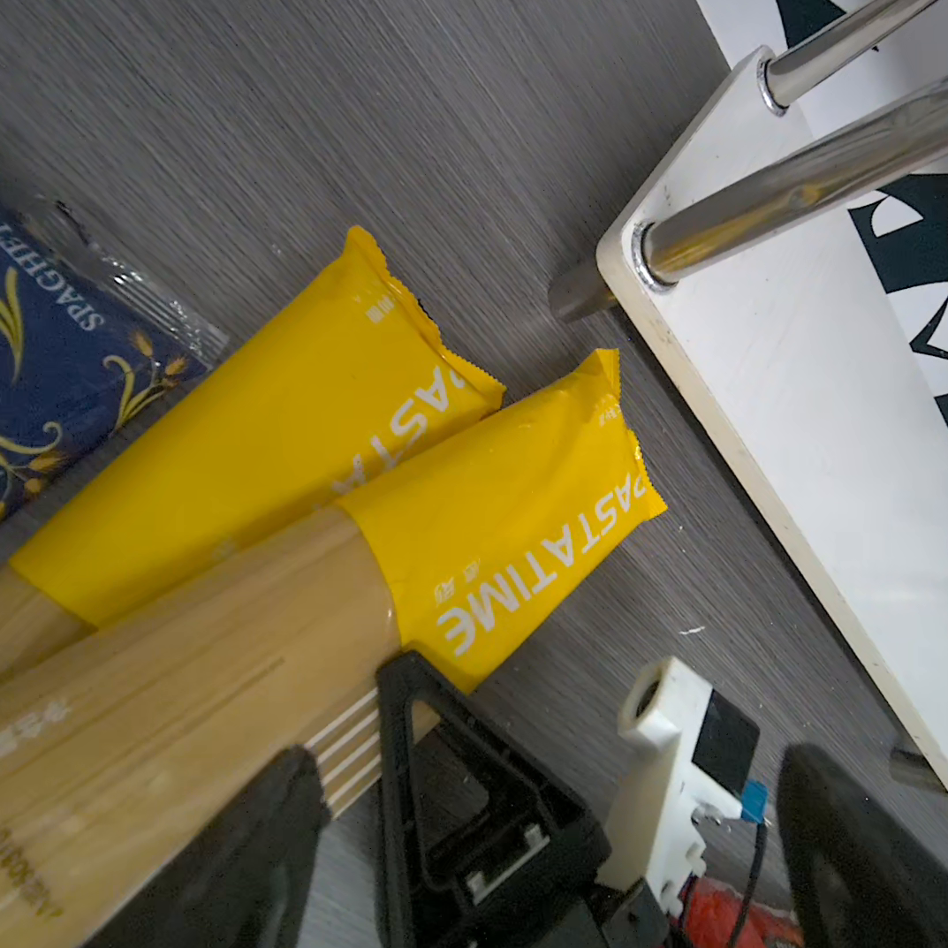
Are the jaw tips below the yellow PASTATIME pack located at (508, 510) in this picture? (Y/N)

Y.

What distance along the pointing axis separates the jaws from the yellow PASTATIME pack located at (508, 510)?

0.135 m more.

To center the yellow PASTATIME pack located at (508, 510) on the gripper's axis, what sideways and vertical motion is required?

It's 0.012 m left and 0.037 m down.

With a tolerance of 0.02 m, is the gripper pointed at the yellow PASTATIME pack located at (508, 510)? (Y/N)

N

